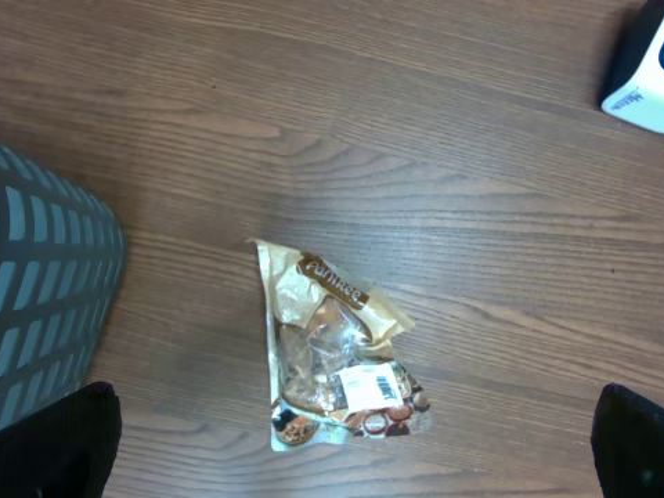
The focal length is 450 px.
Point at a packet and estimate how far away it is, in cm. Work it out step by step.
Pixel: (346, 394)
Opposite edges: (337, 269), (351, 436)
Size in the image = √((351 - 337)² + (436 - 269)²) = 168 px
True size ≈ 15.9 cm
Depth = focal length · true size / size in the image = 450 · 15.9 / 168 = 42.6 cm
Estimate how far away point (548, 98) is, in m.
0.453
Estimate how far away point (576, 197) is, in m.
0.453
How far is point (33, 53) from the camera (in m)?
0.405
